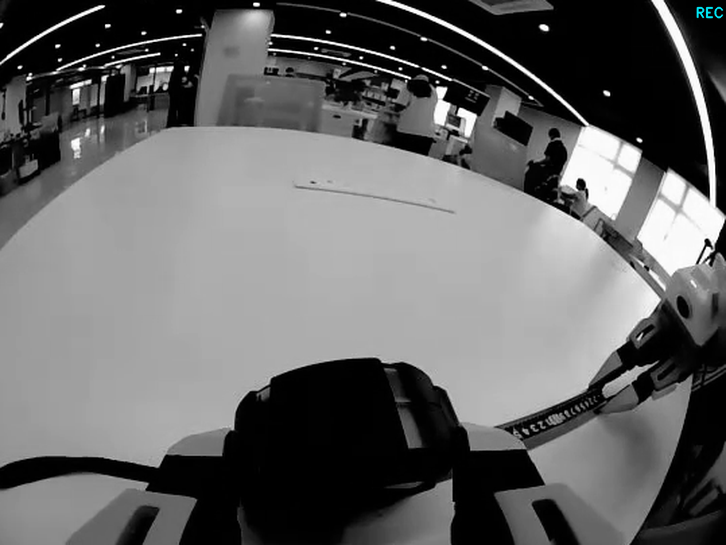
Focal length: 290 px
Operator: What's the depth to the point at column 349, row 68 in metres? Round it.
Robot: approx. 5.3 m
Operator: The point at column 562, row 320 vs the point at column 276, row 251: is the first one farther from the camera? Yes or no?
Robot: yes
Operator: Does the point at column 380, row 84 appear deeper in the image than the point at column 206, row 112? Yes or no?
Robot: yes
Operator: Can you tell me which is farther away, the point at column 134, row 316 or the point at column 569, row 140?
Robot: the point at column 569, row 140
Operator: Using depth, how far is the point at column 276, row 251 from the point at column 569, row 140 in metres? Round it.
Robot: approx. 6.9 m
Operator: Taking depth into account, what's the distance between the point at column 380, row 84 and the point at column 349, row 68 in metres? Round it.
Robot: approx. 0.9 m
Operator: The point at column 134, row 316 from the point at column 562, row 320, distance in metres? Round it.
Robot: approx. 0.5 m
